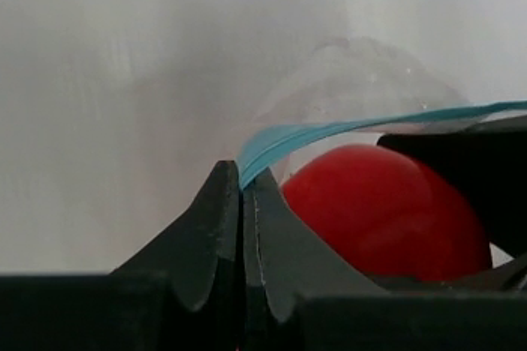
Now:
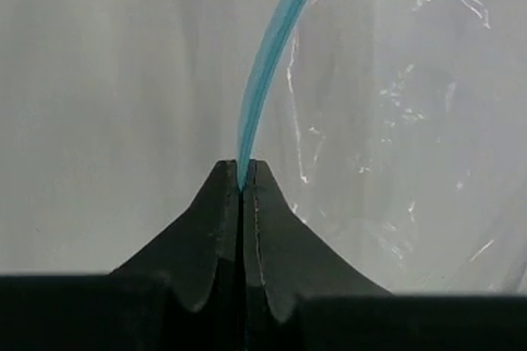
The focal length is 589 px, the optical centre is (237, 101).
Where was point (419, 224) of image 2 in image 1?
hidden
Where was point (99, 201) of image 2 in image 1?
[52, 195]
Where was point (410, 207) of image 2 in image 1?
hidden
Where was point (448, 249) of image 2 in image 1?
hidden
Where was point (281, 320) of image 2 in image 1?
on the gripper
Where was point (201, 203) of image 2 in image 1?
on the gripper
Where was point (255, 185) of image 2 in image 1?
on the gripper
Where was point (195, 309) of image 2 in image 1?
on the gripper
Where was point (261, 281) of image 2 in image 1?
on the gripper
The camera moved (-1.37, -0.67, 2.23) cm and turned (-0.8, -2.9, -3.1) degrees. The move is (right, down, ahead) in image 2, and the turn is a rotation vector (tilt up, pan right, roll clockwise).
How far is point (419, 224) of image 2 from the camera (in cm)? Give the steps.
Match in image 1: hidden, so can't triangulate
Estimated depth ≈ 29.0 cm
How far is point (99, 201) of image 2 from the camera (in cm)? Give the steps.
Match in image 1: (52, 195)
Lens distortion: small
Corrected for the turn = (52, 195) rotated by (0.8, 2.9, 3.1) degrees = (80, 176)
Parallax in y = 176 - 201 = -25 px
Pixels from centre = 176 - 101 = 75 px
Depth = (focal length · move down - pixels from centre · move ahead) / parallax = (589 · (-0.67) - 75 · 2.23) / (-25) = (-394.63 - 167.25) / (-25) = -561.88 / (-25) = 22.5 cm
